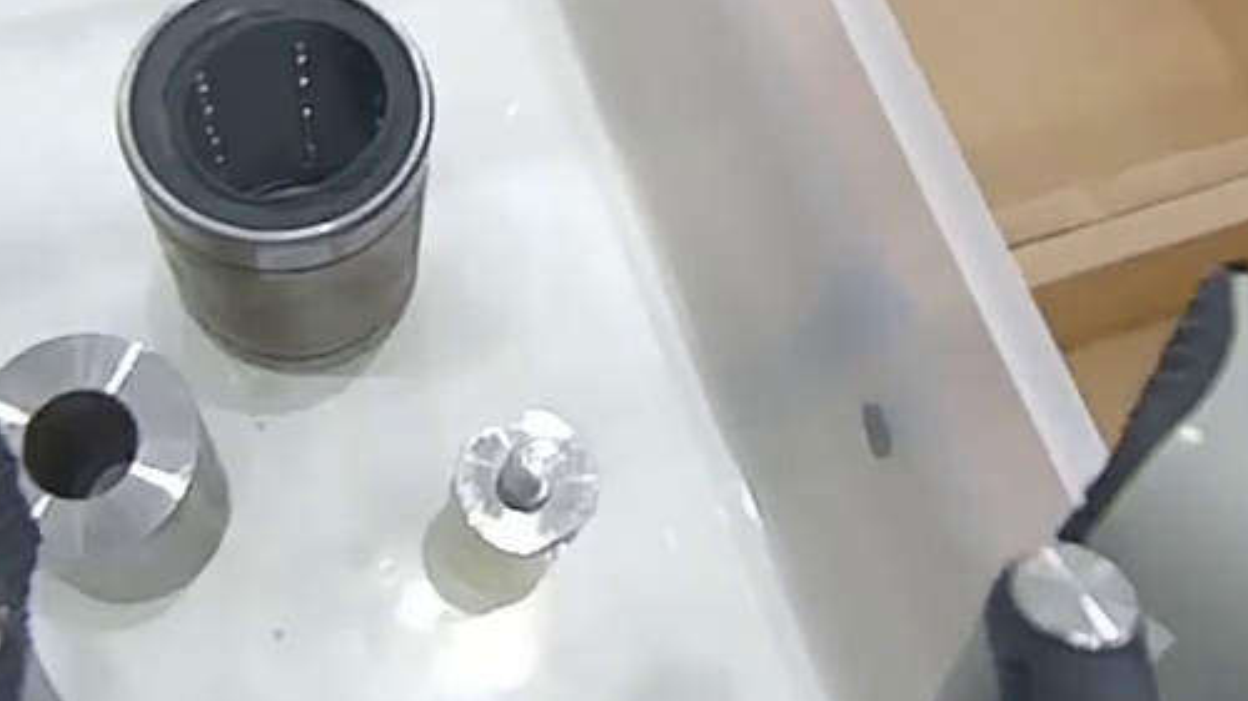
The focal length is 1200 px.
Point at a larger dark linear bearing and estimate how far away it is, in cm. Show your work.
Position in the image: (270, 111)
Edge pixels: (155, 226), (430, 113)
Size in the image = √((430 - 155)² + (226 - 113)²) = 297 px
Physical size ≈ 4.8 cm
Depth = focal length · physical size / size in the image = 1200 · 4.8 / 297 = 19.4 cm
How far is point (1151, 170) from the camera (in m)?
0.217
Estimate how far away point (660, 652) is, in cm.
23.9
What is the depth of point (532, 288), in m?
0.264
